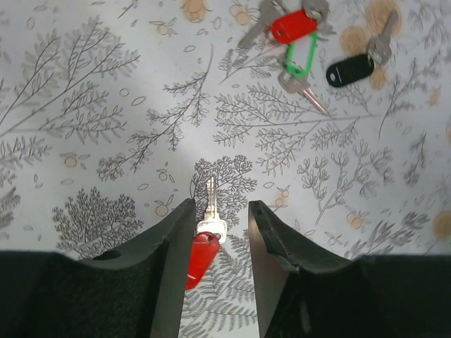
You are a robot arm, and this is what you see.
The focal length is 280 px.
- Are the parallel jaws to the right of the red key at (293, 26)? Format: JSON
- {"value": false}
- Keeping the black key at (353, 70) fixed, does the gripper need to slide rightward to come in line with it? Format: JSON
- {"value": true}
